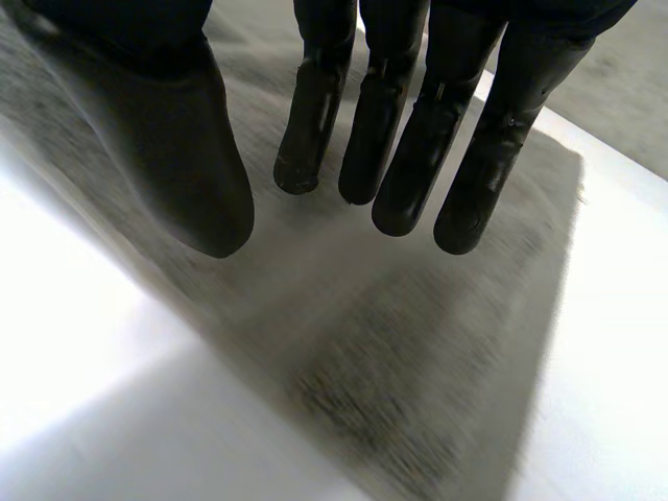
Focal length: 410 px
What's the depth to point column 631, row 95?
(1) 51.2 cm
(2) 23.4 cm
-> 1
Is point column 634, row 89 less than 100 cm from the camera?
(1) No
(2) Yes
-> 2
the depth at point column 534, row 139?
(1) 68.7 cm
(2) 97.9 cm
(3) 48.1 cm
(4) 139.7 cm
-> 3
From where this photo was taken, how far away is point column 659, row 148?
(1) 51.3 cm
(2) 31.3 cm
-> 1
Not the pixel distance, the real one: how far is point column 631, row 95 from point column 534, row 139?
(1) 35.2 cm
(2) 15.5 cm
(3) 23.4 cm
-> 2
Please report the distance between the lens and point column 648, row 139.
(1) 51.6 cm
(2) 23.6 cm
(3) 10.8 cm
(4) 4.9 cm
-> 1
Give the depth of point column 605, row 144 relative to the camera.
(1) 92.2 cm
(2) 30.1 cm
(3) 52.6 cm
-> 3
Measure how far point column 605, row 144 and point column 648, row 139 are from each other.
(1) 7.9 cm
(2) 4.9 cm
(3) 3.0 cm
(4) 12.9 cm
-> 2
